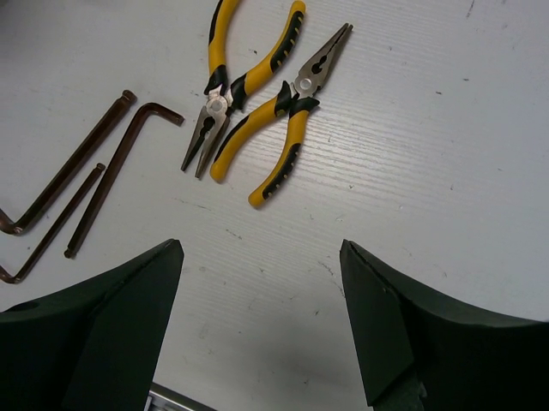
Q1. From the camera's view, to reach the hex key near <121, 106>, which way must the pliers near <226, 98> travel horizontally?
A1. left

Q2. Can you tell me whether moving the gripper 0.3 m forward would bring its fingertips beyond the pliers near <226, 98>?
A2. yes

